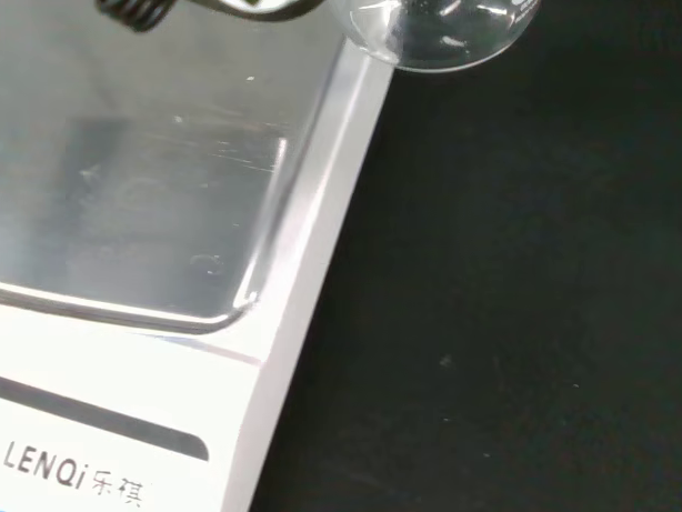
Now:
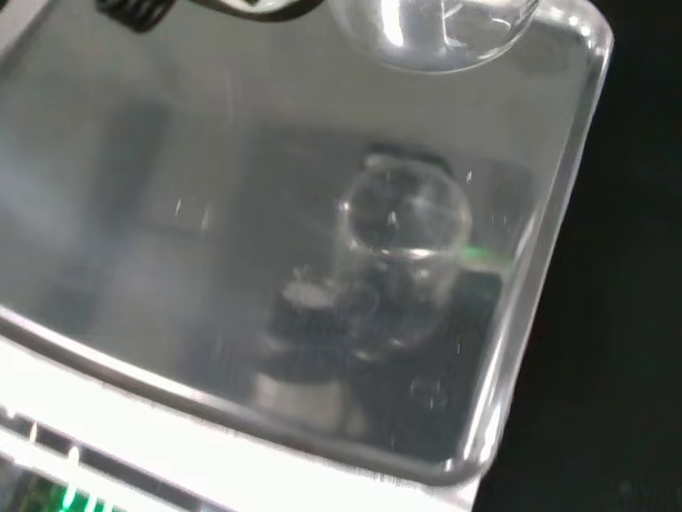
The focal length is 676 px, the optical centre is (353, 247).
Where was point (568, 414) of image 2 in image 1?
[392, 302]
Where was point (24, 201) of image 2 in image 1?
out of view
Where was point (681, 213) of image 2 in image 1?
[497, 117]
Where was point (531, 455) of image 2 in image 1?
[358, 341]
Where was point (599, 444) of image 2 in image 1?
[420, 326]
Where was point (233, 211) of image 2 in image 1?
[73, 149]
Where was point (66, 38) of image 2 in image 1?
out of view
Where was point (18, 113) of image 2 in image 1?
out of view
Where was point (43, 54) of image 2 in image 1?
out of view
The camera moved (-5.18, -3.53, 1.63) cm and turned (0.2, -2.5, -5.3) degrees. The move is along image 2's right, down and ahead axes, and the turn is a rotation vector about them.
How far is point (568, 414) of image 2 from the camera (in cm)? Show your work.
Same point in image 1: (392, 302)
Lens distortion: small
Without the rotation = (392, 302) rotated by (-0.2, 2.5, 5.3) degrees = (416, 309)
Shift in x = 416 − 568 = -152 px
Pixels from centre = 416 − 353 = 63 px
Depth = (focal length × move right − pixels from centre × move ahead) / shift = (676 × (-5.18) − 63 × 1.63) / (-152) = (-3501.68 − 102.69) / (-152) = -3604.37 / (-152) = 23.7 cm
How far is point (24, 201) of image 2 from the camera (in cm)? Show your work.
Same point in image 1: out of view, so can't triangulate
Depth by eye ≈ 27.6 cm
